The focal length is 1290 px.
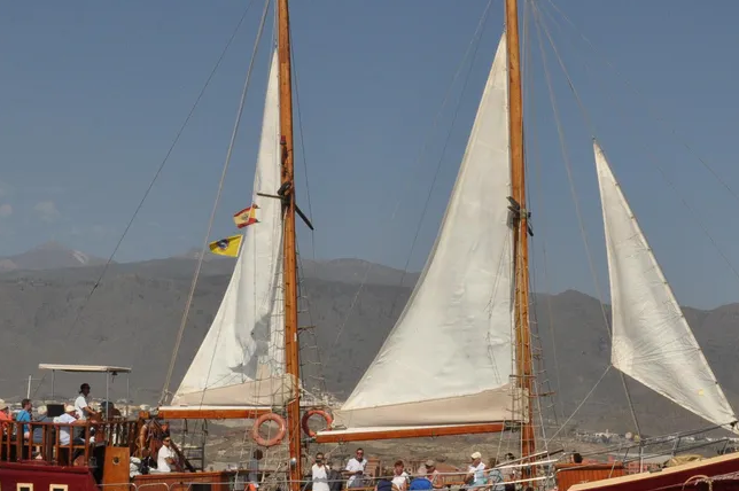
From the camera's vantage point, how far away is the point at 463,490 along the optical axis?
33445 millimetres

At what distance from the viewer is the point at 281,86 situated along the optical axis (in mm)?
37887

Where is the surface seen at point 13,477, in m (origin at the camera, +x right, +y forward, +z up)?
(-10.03, 37.07, -6.55)

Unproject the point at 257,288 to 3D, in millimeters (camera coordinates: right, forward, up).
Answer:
(-3210, 37353, -1239)

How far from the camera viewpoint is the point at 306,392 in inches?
1527

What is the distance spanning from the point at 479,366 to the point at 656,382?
5.28m

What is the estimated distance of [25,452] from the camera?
3745 centimetres

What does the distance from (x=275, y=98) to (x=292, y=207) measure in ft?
10.7

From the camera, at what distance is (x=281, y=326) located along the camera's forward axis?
37641 millimetres

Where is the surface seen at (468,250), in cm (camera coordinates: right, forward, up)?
(276, 3562, -14)

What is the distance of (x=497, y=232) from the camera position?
3588cm

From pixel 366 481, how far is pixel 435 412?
2.93 metres

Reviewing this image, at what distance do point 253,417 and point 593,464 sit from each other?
10.0 m

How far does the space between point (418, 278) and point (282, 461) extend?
6.45m

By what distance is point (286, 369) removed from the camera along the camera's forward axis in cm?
3762

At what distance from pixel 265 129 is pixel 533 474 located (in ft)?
41.4

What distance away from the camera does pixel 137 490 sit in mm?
34921

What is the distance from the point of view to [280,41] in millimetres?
37933
